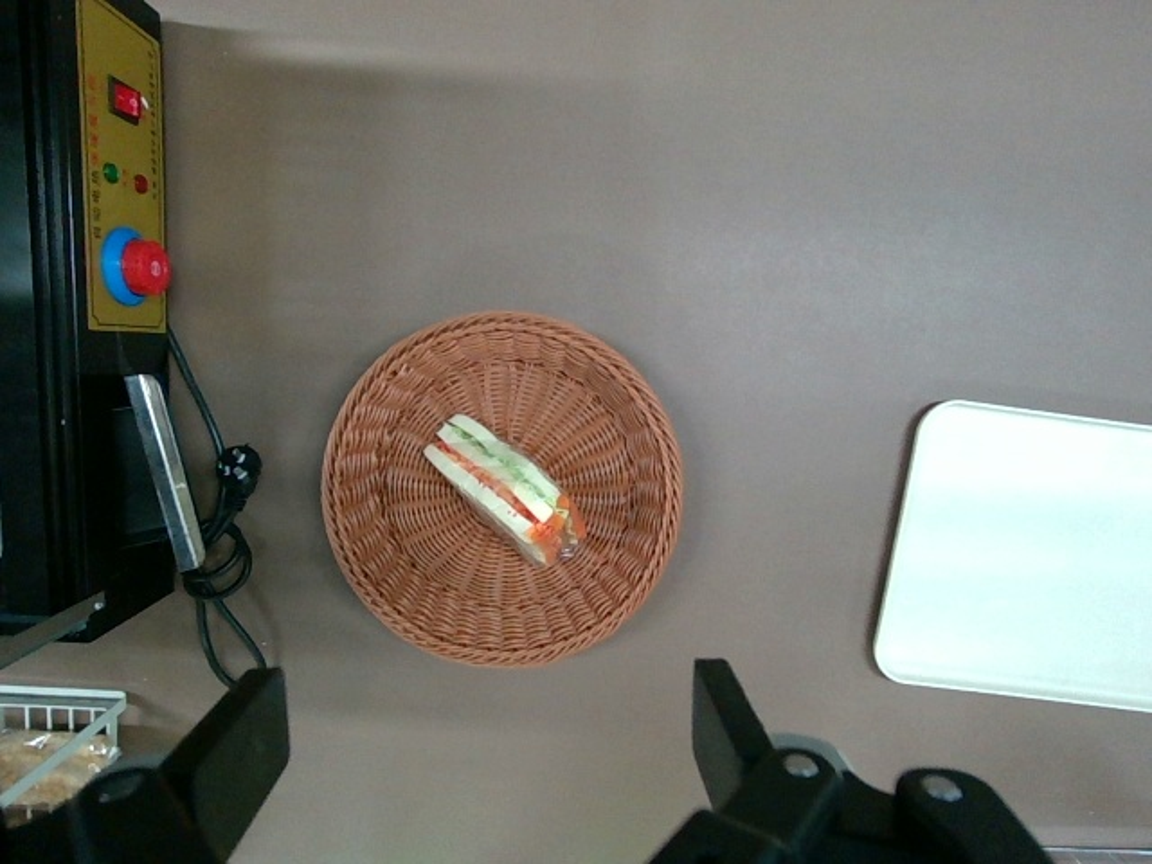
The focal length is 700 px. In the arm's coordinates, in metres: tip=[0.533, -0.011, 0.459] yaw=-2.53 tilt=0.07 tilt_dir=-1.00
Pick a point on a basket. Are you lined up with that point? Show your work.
Basket: at (542, 382)
Spot straight below the gripper: (563, 454)
Gap right in the picture ~ -0.016 m
Gap up in the picture ~ 0.063 m
Picture right, in the arm's axes = (cos(yaw), sin(yaw)) = (cos(-2.53), sin(-2.53)) = (-0.819, -0.574)
Picture up, in the arm's axes = (-sin(yaw), cos(yaw)) = (0.574, -0.819)
Move = gap right * picture right + gap up * picture up = -0.016 * (-0.819, -0.574) + 0.063 * (0.574, -0.819) = (0.049, -0.042) m
Target = tip + move = (0.533, -0.011) + (0.049, -0.042) = (0.582, -0.053) m
Distance to move = sqrt(0.049**2 + (-0.042)**2) = 0.065 m
Lined up (within 0.02 m)? 0.065 >= 0.02, so no
